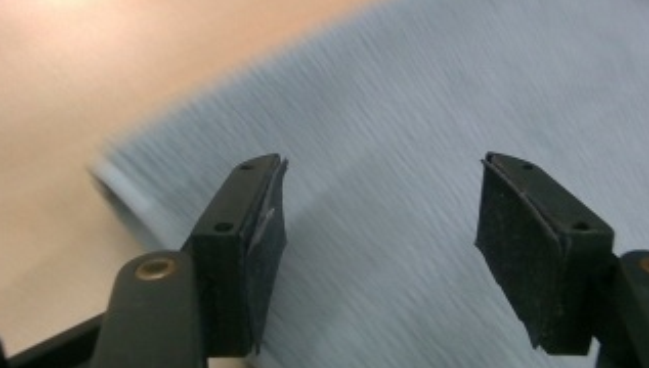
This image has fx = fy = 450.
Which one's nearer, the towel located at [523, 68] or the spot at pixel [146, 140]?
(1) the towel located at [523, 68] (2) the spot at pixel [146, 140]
(2) the spot at pixel [146, 140]
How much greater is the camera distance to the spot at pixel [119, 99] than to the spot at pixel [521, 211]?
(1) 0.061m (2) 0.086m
(2) 0.086m
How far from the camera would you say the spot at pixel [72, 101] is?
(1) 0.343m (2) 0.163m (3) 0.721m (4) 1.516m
(2) 0.163m
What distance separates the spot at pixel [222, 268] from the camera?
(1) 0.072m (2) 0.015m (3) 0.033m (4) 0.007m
(1) 0.072m
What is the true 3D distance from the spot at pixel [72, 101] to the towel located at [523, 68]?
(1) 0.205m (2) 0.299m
(1) 0.205m
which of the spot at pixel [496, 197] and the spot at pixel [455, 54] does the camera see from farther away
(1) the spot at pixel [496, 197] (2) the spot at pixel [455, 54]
(2) the spot at pixel [455, 54]
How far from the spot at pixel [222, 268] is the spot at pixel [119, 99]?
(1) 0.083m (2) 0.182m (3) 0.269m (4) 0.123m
(4) 0.123m
